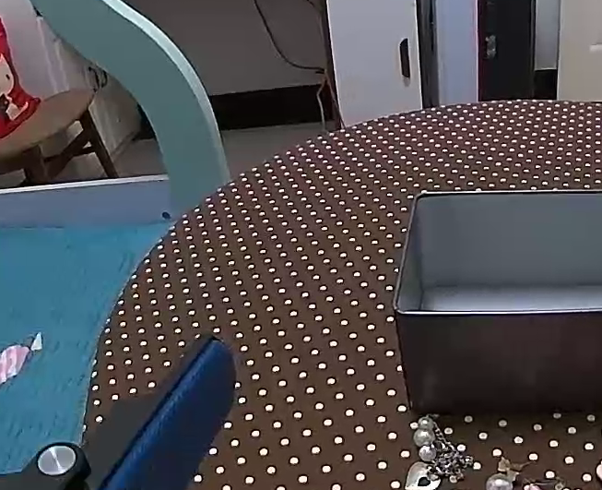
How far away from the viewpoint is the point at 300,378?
30.0 cm

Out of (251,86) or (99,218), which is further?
(251,86)

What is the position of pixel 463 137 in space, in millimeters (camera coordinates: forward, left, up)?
(491, -146, 97)

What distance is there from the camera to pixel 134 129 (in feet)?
8.320

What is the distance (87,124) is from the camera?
5.870ft

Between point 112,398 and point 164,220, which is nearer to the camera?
point 112,398

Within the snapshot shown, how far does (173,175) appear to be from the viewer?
0.917 meters

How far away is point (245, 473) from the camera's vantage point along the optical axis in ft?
0.843

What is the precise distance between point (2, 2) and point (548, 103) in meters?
1.965

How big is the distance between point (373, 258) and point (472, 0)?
1517 mm

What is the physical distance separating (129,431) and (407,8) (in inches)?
64.04

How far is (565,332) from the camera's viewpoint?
0.212 m

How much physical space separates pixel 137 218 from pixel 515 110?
693 millimetres

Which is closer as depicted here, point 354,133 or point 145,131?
point 354,133

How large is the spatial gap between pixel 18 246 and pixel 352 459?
0.959 m

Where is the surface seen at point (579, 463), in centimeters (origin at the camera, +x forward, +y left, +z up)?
(21.9, -11.7, -10.2)

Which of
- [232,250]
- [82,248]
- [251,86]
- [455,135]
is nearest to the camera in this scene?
[232,250]

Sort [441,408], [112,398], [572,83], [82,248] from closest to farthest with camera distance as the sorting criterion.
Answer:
1. [441,408]
2. [112,398]
3. [82,248]
4. [572,83]

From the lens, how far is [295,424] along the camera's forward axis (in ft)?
0.907

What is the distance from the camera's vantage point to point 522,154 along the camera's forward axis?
1.470ft

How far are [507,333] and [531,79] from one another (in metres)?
1.755

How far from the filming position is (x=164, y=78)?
819mm

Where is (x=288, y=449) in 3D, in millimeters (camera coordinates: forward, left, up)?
(265, 11, -99)
